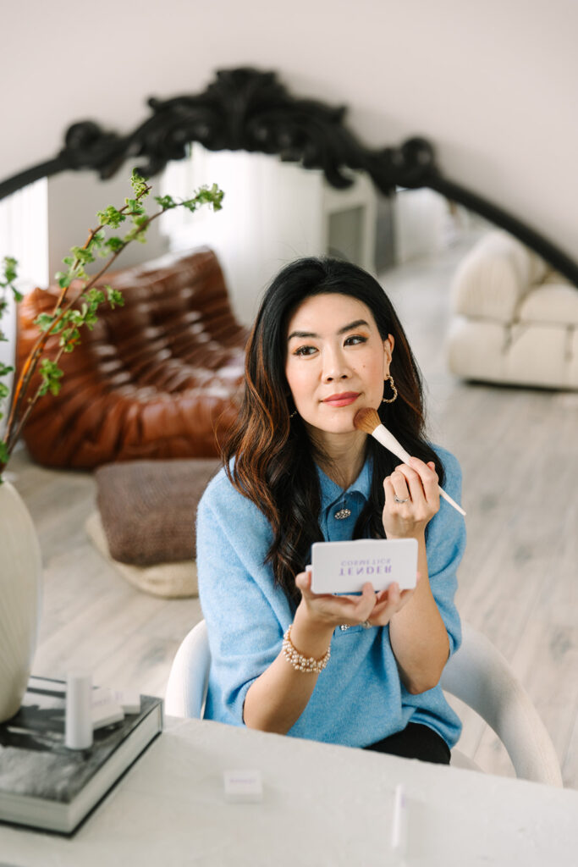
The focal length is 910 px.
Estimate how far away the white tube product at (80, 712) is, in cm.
81.7
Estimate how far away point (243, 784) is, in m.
0.83
